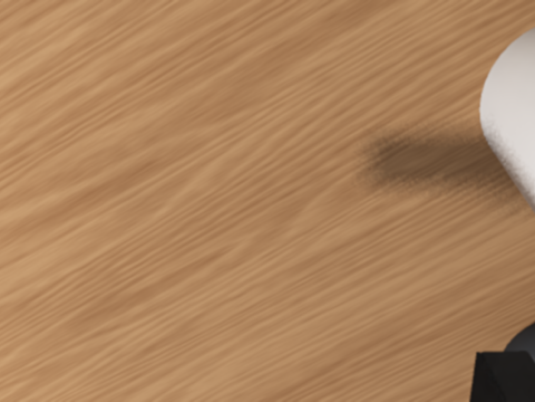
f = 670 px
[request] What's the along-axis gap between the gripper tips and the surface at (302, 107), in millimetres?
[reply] About 131 millimetres.
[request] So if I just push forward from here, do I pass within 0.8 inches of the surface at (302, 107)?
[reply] No.
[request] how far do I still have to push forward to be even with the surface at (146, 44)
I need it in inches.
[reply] About 5 inches.
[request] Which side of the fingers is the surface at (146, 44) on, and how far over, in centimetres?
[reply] Left 3 centimetres.
